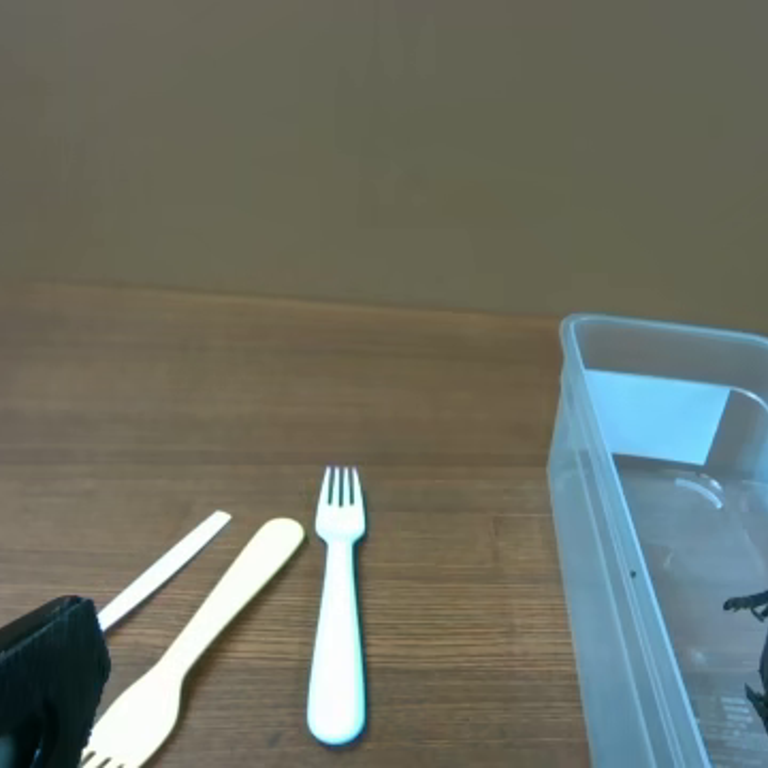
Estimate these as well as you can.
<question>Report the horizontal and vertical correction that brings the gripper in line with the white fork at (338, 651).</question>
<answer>1.6 inches to the left, 6.2 inches down</answer>
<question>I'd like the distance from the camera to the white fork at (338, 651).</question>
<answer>approximately 11.5 inches</answer>
